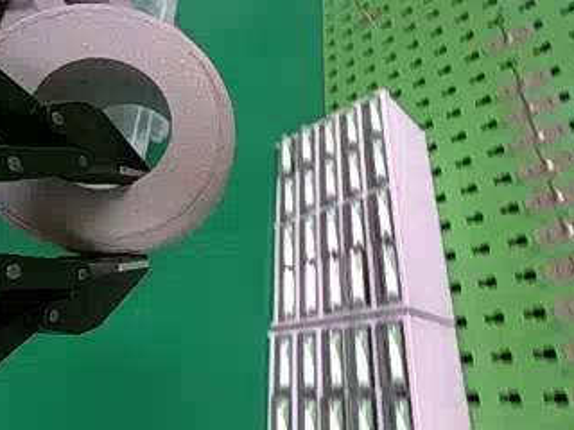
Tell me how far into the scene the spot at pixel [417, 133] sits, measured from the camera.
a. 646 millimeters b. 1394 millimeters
a
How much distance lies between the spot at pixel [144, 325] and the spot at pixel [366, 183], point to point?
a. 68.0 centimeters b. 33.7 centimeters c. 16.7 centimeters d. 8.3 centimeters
b
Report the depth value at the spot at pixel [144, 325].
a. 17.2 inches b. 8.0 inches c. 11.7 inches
a
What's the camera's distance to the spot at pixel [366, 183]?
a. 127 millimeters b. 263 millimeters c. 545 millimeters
c
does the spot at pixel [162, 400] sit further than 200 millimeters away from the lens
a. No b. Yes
b
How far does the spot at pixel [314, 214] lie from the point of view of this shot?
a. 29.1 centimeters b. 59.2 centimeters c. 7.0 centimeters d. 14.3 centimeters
b
